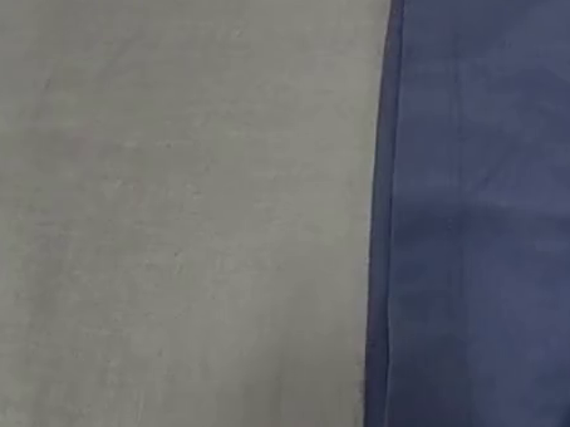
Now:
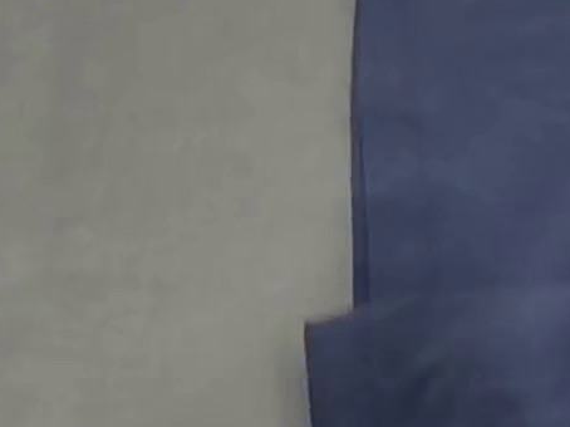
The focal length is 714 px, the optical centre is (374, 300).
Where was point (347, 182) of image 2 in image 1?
[356, 81]
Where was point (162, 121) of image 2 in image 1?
[174, 6]
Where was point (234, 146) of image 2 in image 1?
[244, 35]
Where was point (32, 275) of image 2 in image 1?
[12, 133]
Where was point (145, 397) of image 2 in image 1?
[109, 260]
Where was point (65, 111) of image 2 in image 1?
out of view
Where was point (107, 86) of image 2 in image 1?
out of view
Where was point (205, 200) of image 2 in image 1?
[206, 80]
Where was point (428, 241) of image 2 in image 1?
[434, 145]
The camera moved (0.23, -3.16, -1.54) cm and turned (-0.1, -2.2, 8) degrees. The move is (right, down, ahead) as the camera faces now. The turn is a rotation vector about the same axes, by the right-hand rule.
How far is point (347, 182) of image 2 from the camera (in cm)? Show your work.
Same point in image 1: (356, 81)
Lens distortion: too large to triangulate
Depth by eye ≈ 24.8 cm
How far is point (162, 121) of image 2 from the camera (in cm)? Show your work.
Same point in image 1: (174, 6)
Lens distortion: too large to triangulate
Depth by eye ≈ 27.6 cm
